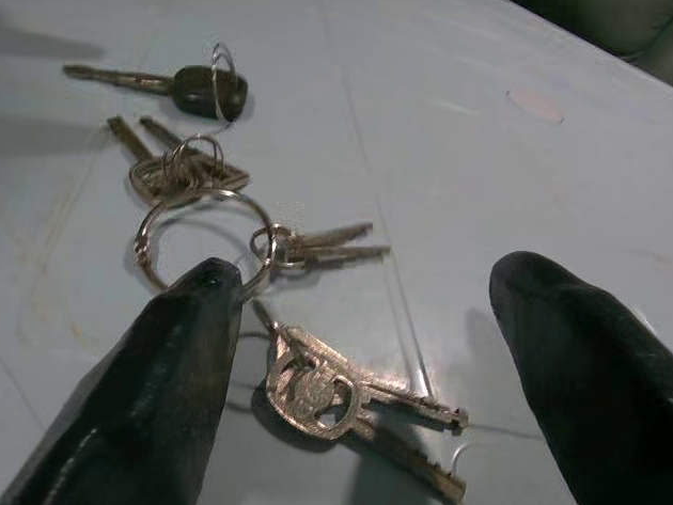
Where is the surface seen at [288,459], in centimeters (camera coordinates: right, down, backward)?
(-1.1, 4.9, -10.3)

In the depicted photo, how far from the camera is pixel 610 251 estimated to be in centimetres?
21.0

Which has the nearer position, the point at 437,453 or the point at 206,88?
the point at 437,453

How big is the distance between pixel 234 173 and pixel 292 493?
0.110 meters

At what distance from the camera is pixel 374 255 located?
158mm

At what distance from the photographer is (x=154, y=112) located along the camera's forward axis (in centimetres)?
18.0

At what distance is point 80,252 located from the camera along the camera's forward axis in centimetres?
12.7

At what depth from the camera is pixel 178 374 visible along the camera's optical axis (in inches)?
2.51

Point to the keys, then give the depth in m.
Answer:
(316, 392), 0.115 m

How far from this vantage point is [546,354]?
3.16 inches

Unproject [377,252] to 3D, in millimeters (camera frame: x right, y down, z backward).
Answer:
(15, 0, -159)

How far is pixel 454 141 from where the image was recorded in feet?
0.786

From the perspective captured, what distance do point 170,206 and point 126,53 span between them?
0.342ft

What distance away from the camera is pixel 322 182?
0.588ft

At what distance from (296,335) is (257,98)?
0.131 meters

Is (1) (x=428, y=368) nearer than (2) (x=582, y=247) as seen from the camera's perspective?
Yes

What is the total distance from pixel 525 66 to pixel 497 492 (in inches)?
14.52
